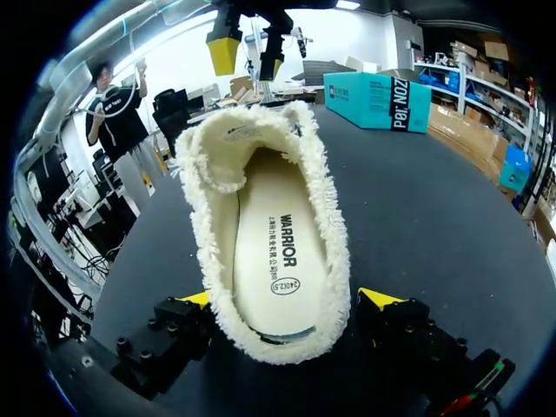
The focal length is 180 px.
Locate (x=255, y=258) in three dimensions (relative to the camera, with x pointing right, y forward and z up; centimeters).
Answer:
(-1.8, 9.4, -2.0)

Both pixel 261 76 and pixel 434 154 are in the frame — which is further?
pixel 434 154

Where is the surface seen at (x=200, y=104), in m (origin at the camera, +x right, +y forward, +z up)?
(-1.555, 2.419, 2.035)

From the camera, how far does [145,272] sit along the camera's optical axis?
147 millimetres

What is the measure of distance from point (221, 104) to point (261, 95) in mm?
320

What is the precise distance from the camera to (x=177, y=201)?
234 millimetres

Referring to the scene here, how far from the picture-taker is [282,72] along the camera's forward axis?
2.215 meters

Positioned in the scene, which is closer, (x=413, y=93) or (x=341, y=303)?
(x=341, y=303)

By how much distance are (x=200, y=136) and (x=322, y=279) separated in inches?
4.07

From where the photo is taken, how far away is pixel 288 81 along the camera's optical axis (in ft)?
7.410

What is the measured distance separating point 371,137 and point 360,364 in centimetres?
39.1

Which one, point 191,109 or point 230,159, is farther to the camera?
point 191,109

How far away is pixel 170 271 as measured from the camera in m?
0.147

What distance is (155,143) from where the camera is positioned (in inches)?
92.86

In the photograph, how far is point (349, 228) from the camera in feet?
0.535

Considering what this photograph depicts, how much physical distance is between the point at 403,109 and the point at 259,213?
46.4 centimetres

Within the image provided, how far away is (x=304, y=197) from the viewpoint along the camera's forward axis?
11.3cm
